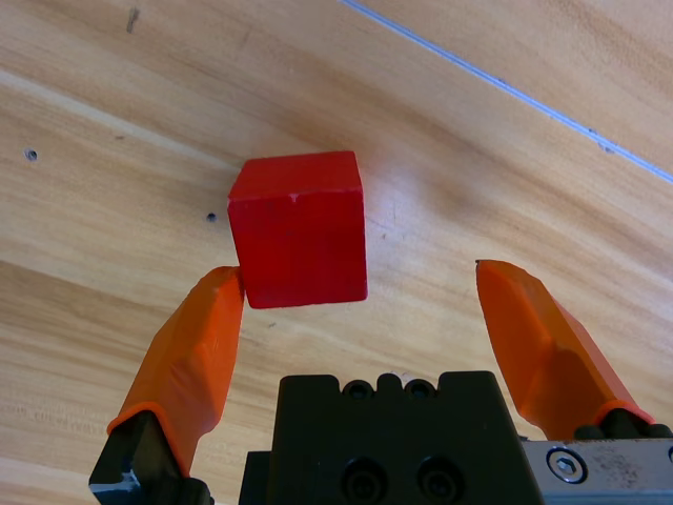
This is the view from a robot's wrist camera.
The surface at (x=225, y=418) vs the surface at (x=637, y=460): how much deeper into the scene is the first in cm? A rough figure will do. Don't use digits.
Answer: Fifteen centimetres
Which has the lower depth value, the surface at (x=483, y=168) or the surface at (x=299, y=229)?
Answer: The surface at (x=299, y=229)
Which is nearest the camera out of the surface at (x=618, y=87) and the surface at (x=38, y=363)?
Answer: The surface at (x=618, y=87)
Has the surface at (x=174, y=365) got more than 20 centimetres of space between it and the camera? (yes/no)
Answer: No
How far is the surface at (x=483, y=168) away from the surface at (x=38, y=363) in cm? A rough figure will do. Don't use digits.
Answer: Twenty-two centimetres
